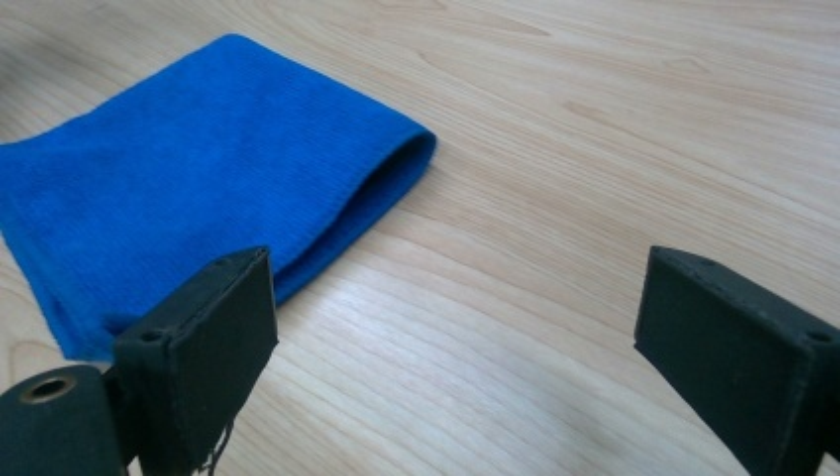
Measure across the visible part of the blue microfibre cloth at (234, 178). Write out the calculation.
True size ~ 14.7 cm
Edge pixels: (29, 279), (383, 105)
Apparent size = sqrt((383 - 29)**2 + (279 - 105)**2) = 394 px
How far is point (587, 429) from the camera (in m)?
0.127
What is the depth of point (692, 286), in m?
0.078
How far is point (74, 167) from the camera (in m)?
0.185
